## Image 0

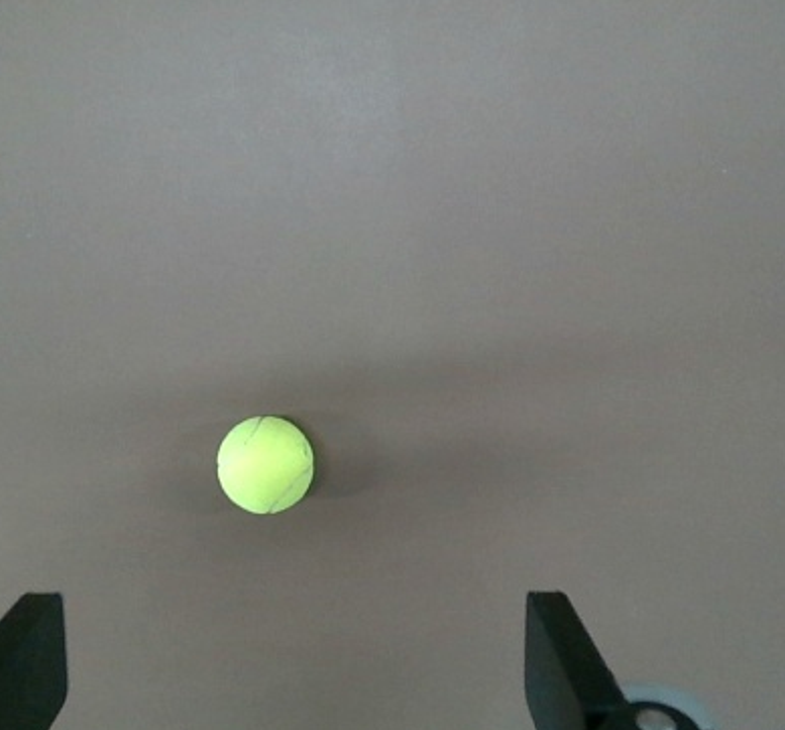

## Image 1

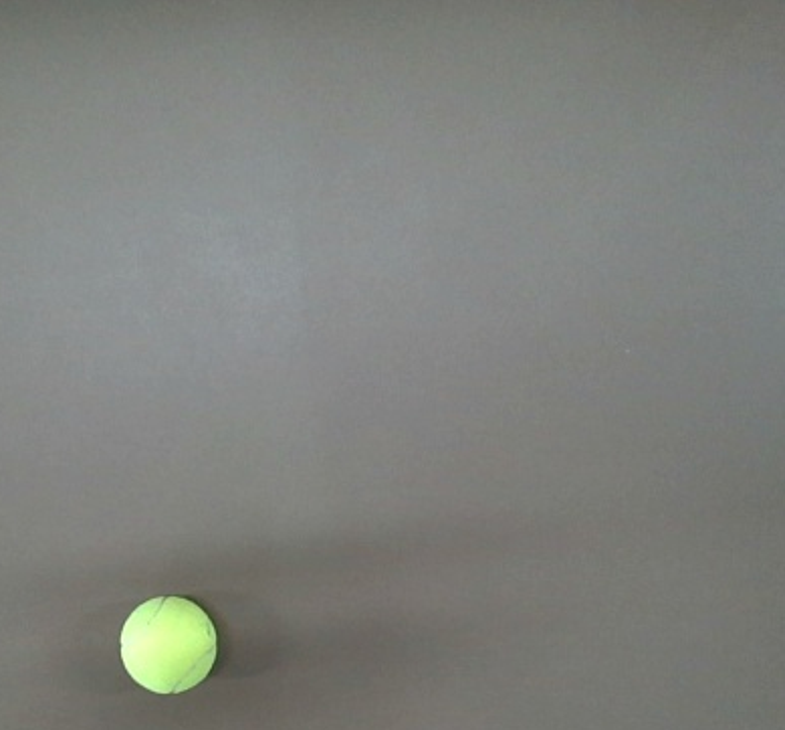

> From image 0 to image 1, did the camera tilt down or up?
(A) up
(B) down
A
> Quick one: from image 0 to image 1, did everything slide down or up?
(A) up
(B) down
B
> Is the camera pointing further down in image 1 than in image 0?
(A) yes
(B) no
B
